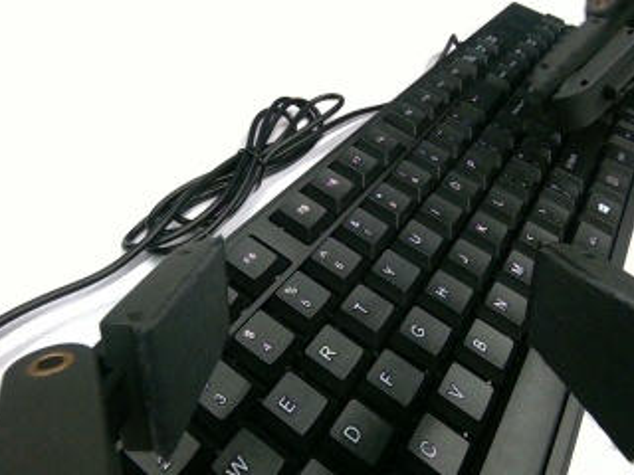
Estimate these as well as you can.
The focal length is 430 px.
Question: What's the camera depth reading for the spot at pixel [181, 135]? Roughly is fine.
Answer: 22 centimeters

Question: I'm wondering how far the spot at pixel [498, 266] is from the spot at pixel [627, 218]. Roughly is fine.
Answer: 8 centimeters

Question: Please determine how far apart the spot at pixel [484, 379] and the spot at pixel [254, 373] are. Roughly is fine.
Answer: 7 centimeters

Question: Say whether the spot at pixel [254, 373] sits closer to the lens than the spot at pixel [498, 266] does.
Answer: yes

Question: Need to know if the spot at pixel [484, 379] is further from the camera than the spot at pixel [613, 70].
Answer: no

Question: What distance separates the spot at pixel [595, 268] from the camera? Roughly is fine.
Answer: 8 centimeters

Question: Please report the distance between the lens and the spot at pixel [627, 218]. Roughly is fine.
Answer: 19 centimeters

